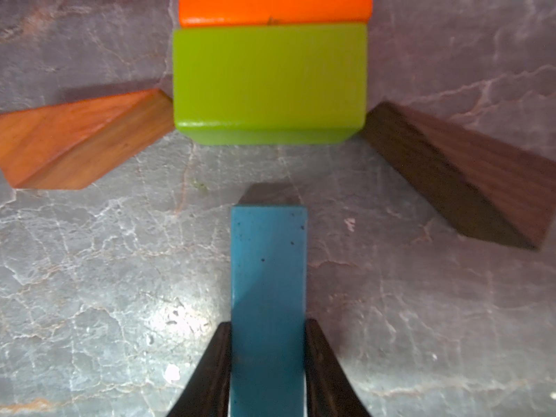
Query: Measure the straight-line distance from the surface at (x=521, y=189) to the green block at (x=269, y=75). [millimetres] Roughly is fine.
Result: roughly 85 mm
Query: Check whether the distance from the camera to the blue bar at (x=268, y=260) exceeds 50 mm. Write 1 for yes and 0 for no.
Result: 1
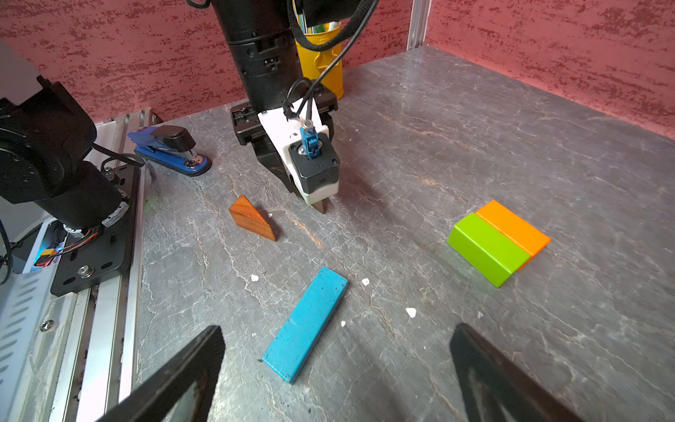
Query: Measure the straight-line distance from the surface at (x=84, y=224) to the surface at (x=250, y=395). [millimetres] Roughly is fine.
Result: roughly 268 mm
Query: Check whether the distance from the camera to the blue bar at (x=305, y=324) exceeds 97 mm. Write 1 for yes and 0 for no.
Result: 1
